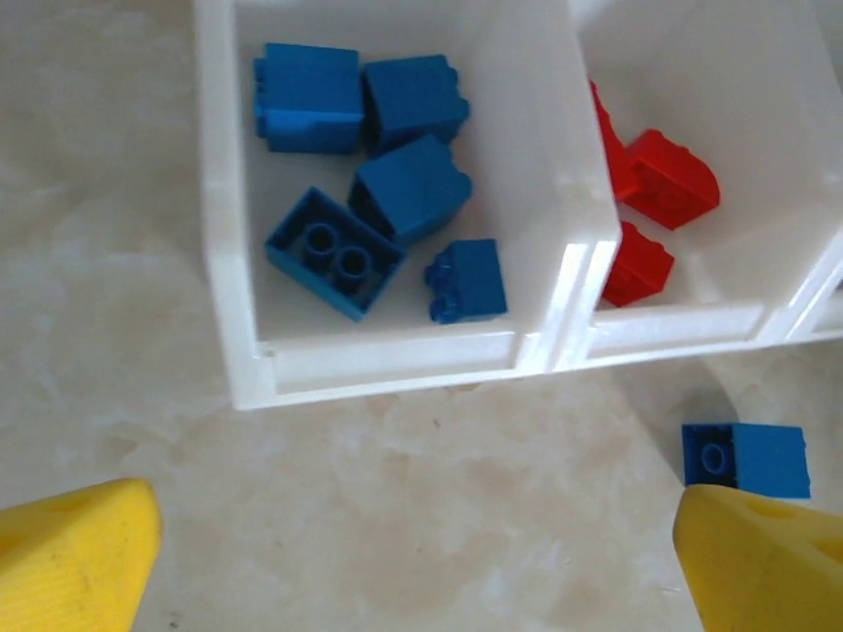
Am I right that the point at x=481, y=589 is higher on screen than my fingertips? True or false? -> False
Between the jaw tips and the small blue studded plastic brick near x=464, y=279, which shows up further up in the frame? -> The small blue studded plastic brick near x=464, y=279
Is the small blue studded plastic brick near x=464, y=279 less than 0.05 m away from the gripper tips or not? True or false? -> False
